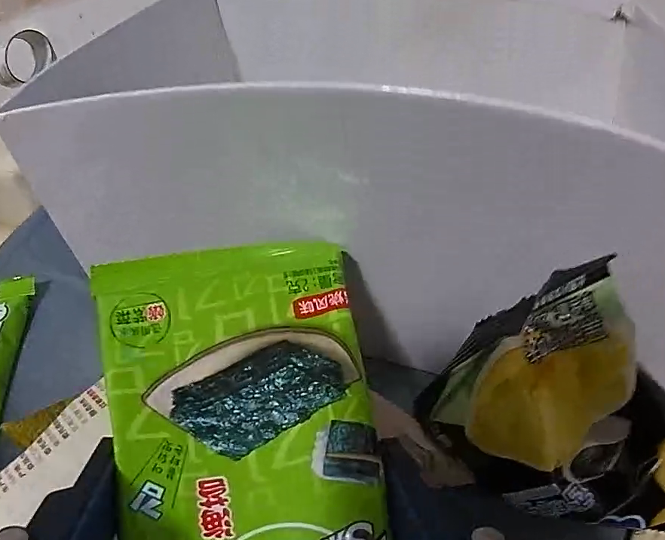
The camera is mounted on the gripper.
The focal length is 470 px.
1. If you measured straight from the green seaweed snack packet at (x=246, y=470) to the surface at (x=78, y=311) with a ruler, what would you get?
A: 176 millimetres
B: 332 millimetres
A
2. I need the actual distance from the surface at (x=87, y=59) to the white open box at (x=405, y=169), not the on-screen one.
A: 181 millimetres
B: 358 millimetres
A
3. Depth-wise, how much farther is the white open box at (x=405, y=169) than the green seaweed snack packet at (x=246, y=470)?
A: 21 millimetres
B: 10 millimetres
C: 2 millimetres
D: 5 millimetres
A
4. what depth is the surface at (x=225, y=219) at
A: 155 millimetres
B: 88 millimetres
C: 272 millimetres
A
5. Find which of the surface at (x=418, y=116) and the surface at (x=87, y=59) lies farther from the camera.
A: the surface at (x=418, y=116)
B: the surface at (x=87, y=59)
B
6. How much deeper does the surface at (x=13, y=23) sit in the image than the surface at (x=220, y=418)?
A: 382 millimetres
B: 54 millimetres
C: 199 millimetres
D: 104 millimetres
A
